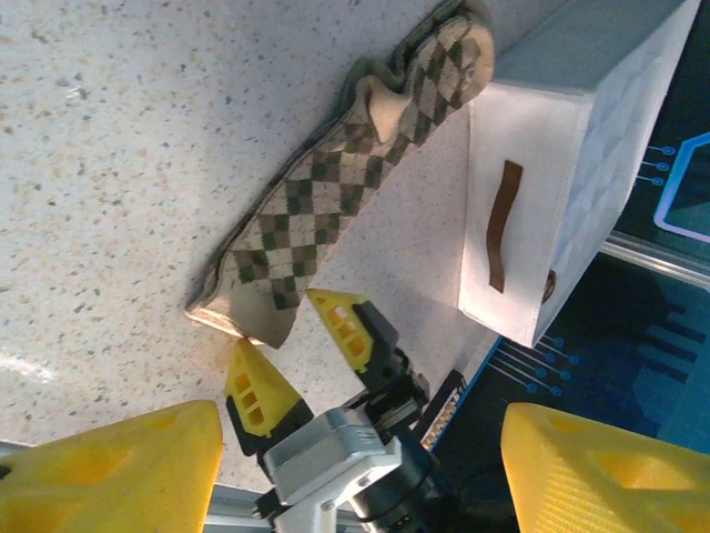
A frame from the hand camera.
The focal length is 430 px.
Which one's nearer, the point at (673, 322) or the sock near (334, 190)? sock near (334, 190)
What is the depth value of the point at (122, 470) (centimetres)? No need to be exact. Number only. 6
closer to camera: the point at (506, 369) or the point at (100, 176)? point at (100, 176)
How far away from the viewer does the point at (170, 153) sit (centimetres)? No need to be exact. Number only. 21
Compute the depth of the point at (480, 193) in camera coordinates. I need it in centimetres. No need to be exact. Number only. 45
